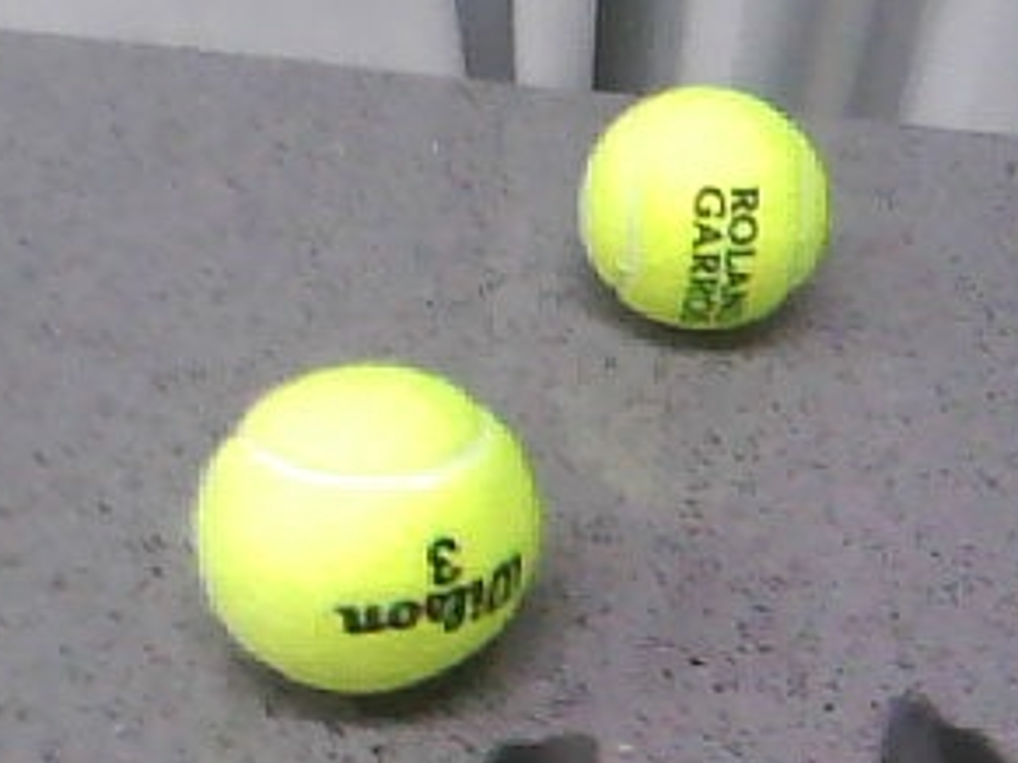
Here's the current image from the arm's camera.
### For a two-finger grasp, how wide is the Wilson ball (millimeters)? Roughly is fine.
Something like 69mm.

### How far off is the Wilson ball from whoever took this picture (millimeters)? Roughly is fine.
The camera is 327mm from the Wilson ball.

